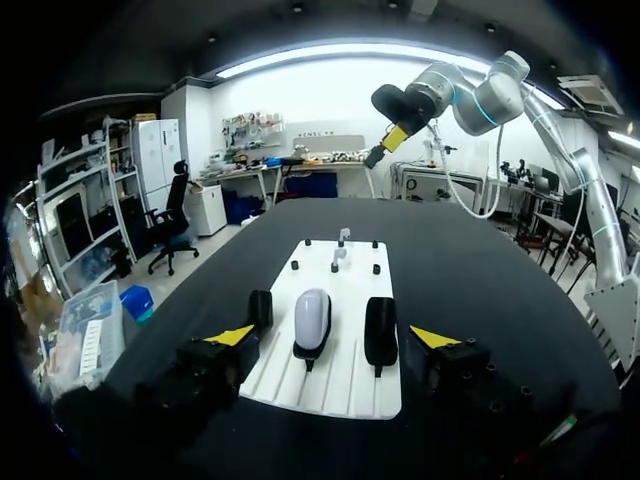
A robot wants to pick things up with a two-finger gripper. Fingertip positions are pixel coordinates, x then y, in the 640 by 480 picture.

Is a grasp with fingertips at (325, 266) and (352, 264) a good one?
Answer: Yes

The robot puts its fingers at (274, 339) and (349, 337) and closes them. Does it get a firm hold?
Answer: Yes

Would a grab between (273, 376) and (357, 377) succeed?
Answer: No

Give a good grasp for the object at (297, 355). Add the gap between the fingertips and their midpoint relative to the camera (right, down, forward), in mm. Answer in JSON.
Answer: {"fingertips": [[287, 328], [340, 331]], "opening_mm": 49, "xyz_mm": [-20, 71, 181]}

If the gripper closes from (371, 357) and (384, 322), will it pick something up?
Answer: No

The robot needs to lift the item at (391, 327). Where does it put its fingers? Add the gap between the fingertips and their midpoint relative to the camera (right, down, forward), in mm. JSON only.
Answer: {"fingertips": [[351, 341], [405, 342]], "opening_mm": 51, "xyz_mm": [41, 84, 180]}

